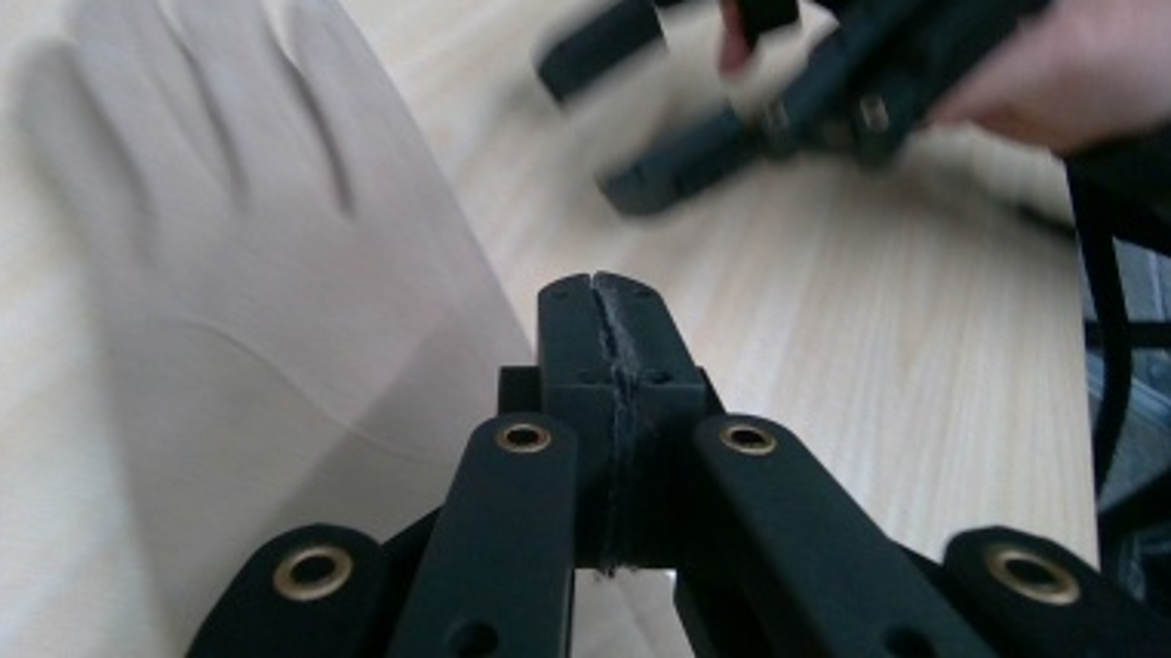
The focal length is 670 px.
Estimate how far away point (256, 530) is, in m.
0.145
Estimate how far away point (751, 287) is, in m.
0.224
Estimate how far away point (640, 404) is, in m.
0.080
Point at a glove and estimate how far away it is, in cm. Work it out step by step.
Pixel: (238, 290)
Edges: (99, 325), (464, 226)
Apparent span = √((464 − 99)² + (325 − 226)²) = 378 px
True span ≈ 10.0 cm
Depth = focal length × true span ÷ apparent span = 670 × 10.0 ÷ 378 = 17.7 cm
